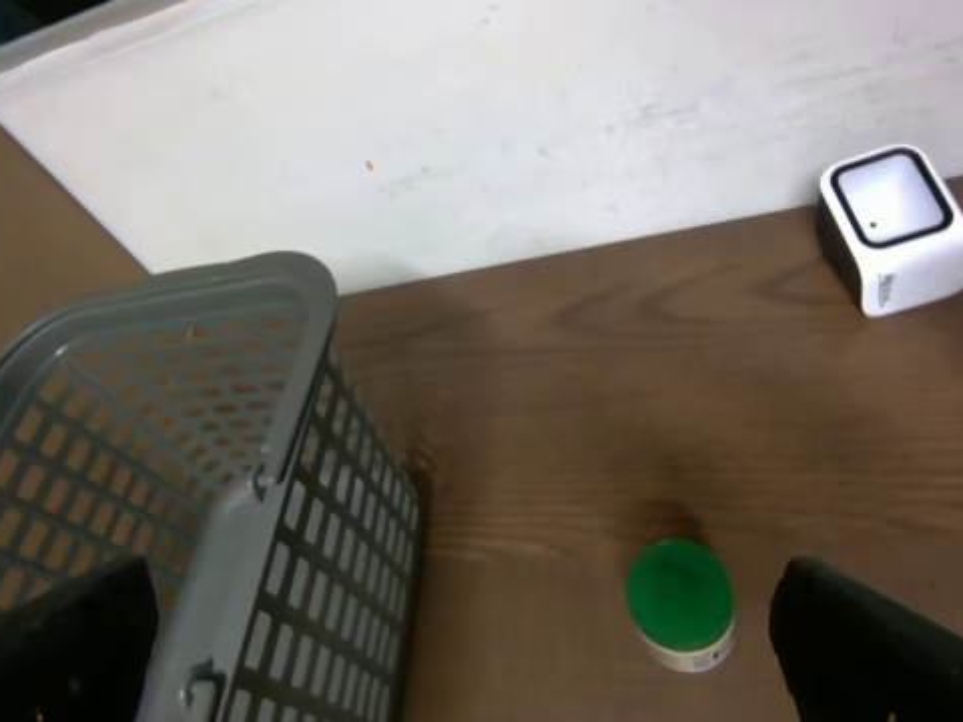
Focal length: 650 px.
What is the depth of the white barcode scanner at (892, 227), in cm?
55.5
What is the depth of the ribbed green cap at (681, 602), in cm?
40.2
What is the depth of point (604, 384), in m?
0.619
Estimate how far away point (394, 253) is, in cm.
77.6
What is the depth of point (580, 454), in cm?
58.4
